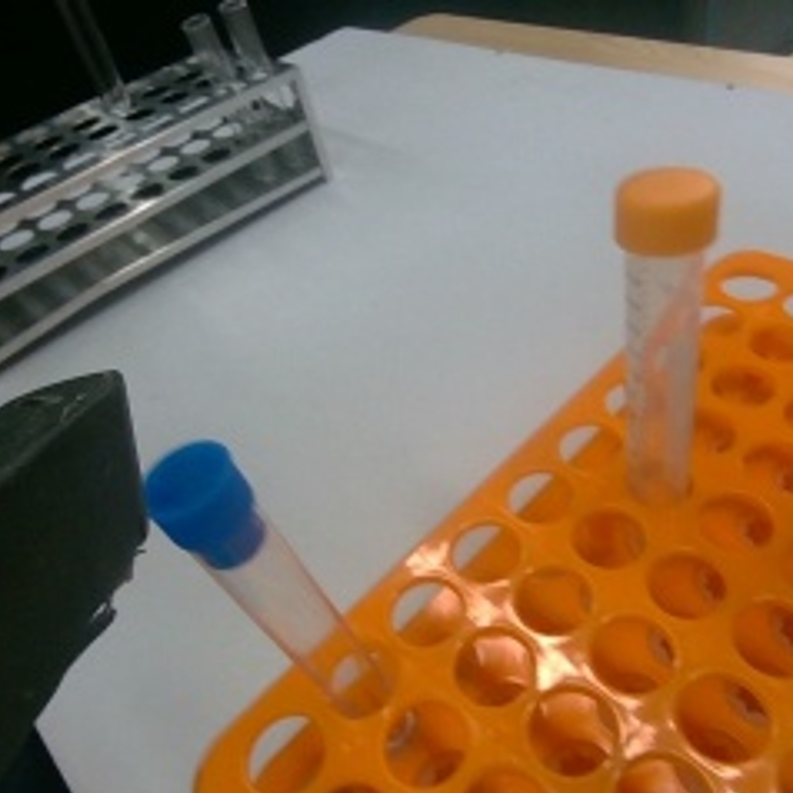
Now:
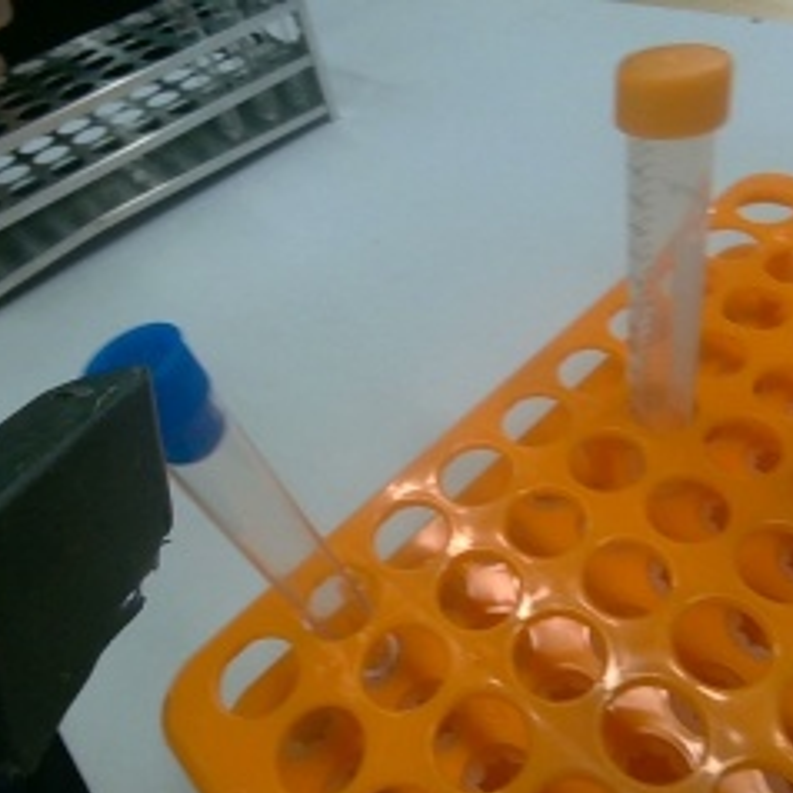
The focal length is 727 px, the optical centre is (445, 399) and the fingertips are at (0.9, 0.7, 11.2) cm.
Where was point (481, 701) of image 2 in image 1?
[500, 777]
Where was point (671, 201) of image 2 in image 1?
[665, 299]
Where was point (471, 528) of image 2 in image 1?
[484, 604]
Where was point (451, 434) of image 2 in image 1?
[460, 511]
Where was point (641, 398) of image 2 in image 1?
[638, 475]
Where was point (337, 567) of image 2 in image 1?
[356, 644]
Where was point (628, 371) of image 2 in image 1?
[625, 450]
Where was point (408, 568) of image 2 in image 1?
[425, 645]
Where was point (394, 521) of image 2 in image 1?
[409, 597]
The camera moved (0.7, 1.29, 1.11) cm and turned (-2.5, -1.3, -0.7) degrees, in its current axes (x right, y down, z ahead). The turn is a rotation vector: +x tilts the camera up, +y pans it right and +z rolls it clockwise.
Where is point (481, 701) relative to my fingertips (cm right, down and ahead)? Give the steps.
In image 1: (500, 777)
Lens distortion: small
With the camera's turn undone = (500, 777) rotated by (2.5, 1.3, 0.7) degrees = (511, 739)
Shift in y = 739 - 701 = 38 px
Pixels from centre = 739 - 399 = 340 px
Depth = (focal length * move down - pixels from centre * move ahead) / shift = (727 * 1.29 - 340 * 1.11) / 38 = (937.83 - 377.4) / 38 = 560.43 / 38 = 14.7 cm
Right of the camera = (x - centre x) * depth / focal length = (481 - 445) * 14.7 / 727 = 0.7 cm
Down from the camera = (y - centre y) * depth / focal length = (701 - 399) * 14.7 / 727 = 6.1 cm
From the fingertips = (right, down, depth) - fingertips = (0.7, 6.1, 14.7) - (0.9, 0.7, 11.2) = (-0.2, 5.4, 3.5) cm
Between the fingers? no
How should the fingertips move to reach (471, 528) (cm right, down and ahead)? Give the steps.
In image 1: (484, 604)
Lens distortion: small
With the camera's turn undone = (484, 604) rotated by (2.5, 1.3, 0.7) degrees = (498, 571)
Shift in y = 571 - 528 = 43 px
Pixels from centre = 571 - 399 = 172 px
Depth = (focal length * move down - pixels from centre * move ahead) / shift = (727 * 1.29 - 172 * 1.11) / 43 = (937.83 - 190.92) / 43 = 746.91 / 43 = 17.4 cm
Right of the camera = (x - centre x) * depth / focal length = (471 - 445) * 17.4 / 727 = 0.6 cm
Down from the camera = (y - centre y) * depth / focal length = (528 - 399) * 17.4 / 727 = 3.1 cm
From the fingertips = (right, down, depth) - fingertips = (0.6, 3.1, 17.4) - (0.9, 0.7, 11.2) = (-0.3, 2.4, 6.2) cm
Between the fingers? no
